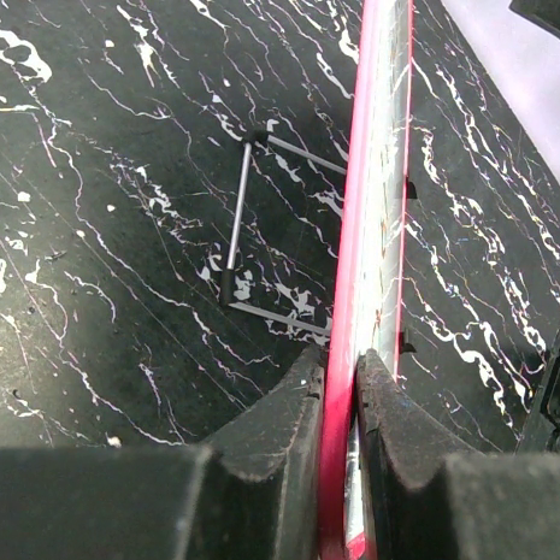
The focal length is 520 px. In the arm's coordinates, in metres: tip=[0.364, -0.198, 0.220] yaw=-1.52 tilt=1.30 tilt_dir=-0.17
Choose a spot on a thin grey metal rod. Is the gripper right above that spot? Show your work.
Thin grey metal rod: at (280, 143)
Where the gripper would land: (118, 418)
Offset right in the image: about 0.096 m
Offset up in the image: about 0.229 m
Image right, in the arm's axes = (cos(yaw), sin(yaw)) = (cos(-1.52), sin(-1.52)) = (0.051, -0.999)
Image up, in the arm's axes = (-sin(yaw), cos(yaw)) = (0.999, 0.051)
Move = offset right * image right + offset up * image up = 0.096 * (0.051, -0.999) + 0.229 * (0.999, 0.051) = (0.234, -0.084) m
Goal = tip + move = (0.364, -0.198) + (0.234, -0.084) = (0.598, -0.282) m
Distance to move = sqrt(0.234^2 + (-0.084)^2) = 0.249 m
Lined up (within 0.02 m)? 0.249 >= 0.02, so no
